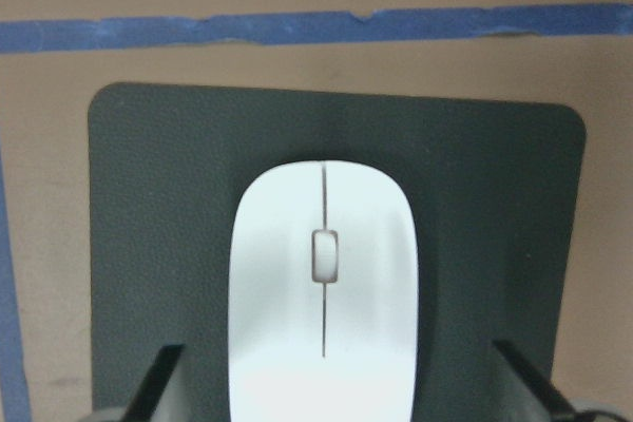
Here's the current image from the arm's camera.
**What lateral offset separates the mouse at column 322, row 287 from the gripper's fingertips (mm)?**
left by 5 mm

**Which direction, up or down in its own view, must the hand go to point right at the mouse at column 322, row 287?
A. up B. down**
A

